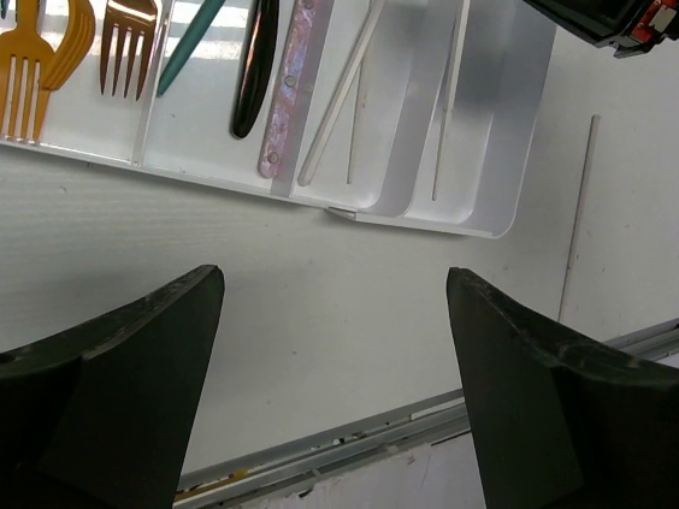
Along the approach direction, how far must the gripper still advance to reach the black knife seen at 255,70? 16 centimetres
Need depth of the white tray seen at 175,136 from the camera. 26 centimetres
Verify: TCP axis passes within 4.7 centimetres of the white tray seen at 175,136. no
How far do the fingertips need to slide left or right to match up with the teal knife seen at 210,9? left 7 centimetres
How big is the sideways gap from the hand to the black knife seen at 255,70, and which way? left 5 centimetres
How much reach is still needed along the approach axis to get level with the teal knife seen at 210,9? 17 centimetres
